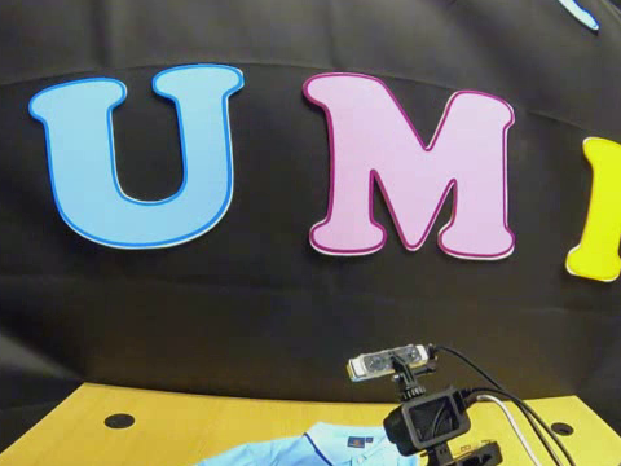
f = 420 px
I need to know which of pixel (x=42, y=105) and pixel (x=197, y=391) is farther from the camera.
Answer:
Pixel (x=197, y=391).
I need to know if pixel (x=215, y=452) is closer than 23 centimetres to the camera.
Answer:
No.
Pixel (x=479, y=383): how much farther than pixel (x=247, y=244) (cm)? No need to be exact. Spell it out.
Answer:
Eleven centimetres.
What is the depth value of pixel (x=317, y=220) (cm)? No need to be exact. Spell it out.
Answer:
Sixty-four centimetres.
